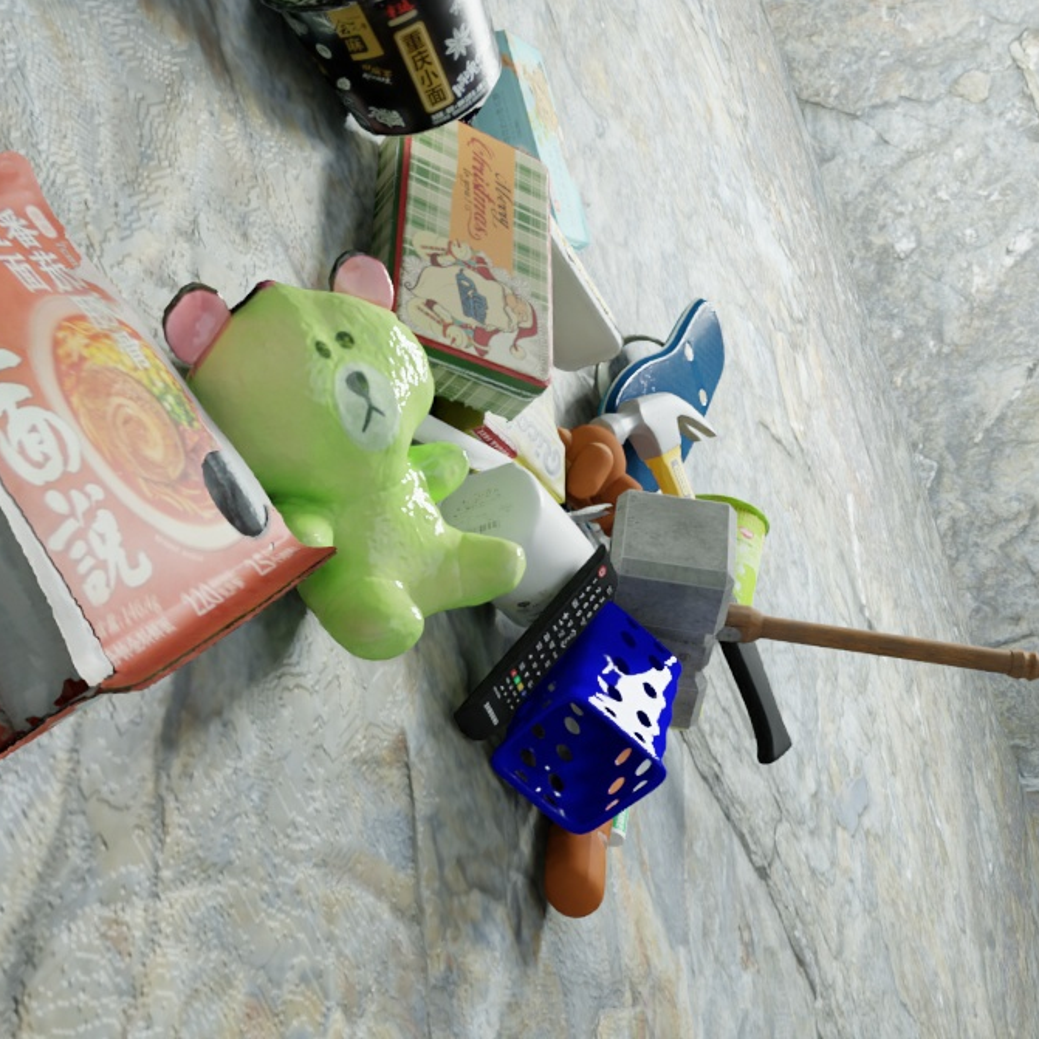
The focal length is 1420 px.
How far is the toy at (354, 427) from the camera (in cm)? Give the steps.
Edges: (204, 284), (393, 659)
Real span parallel to the image plane ≈ 20.9 cm
Span in pixels = √((393 − 204)² + (659 − 284)²) = 420 px
Depth = focal length × real span ÷ span in pixels = 1420 × 20.9 ÷ 420 = 70.7 cm
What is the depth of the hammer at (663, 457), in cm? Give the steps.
Edges: (611, 412), (787, 751)
Real span parallel to the image plane ≈ 31.3 cm
Span in pixels = √((787 − 611)² + (751 − 412)²) = 382 px
Depth = focal length × real span ÷ span in pixels = 1420 × 31.3 ÷ 382 = 116.4 cm
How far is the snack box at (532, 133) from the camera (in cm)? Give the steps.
Edges: (512, 34), (575, 249)
Real span parallel to the image plane ≈ 18.0 cm
Span in pixels = √((575 − 512)² + (249 − 34)²) = 224 px
Depth = focal length × real span ÷ span in pixels = 1420 × 18.0 ÷ 224 = 114.1 cm
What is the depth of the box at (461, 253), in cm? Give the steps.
Edges: (457, 122), (464, 405)
Real span parallel to the image plane ≈ 18.2 cm
Span in pixels = √((464 − 457)² + (405 − 122)²) = 283 px
Depth = focal length × real span ÷ span in pixels = 1420 × 18.2 ÷ 283 = 91.3 cm
